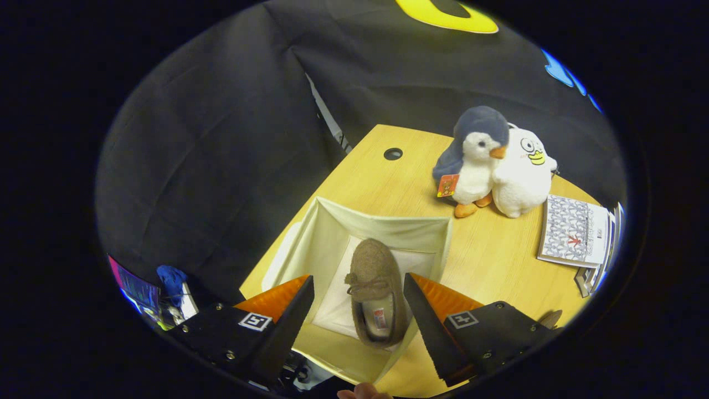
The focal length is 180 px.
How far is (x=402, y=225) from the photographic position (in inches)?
8.84

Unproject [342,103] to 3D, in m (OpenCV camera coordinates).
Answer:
(-0.082, -0.532, 0.697)

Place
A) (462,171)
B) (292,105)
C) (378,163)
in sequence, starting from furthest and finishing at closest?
1. (292,105)
2. (378,163)
3. (462,171)

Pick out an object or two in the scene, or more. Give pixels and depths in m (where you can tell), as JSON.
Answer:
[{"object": "penguin plush", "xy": [473, 161], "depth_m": 0.255}, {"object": "white plush", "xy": [520, 177]}, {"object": "storage box", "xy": [382, 224], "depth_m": 0.240}, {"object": "wooden table", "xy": [488, 260], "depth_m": 0.282}]

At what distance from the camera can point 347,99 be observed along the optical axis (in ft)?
2.153

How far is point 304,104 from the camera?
0.701 metres

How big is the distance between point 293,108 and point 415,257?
0.828m

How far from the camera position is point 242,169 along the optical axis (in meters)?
0.676

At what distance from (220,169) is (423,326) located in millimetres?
853

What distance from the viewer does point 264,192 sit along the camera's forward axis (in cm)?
81.7

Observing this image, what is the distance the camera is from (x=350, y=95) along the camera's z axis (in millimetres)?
620

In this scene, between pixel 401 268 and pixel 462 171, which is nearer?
pixel 462 171

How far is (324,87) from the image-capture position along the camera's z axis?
642 mm

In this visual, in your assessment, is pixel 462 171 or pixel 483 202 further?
pixel 483 202

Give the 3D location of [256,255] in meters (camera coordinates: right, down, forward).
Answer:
(-0.619, 0.334, 0.923)

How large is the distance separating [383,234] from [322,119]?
82.7 cm

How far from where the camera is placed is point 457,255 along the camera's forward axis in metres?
0.314

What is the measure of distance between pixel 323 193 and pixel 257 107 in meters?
0.537
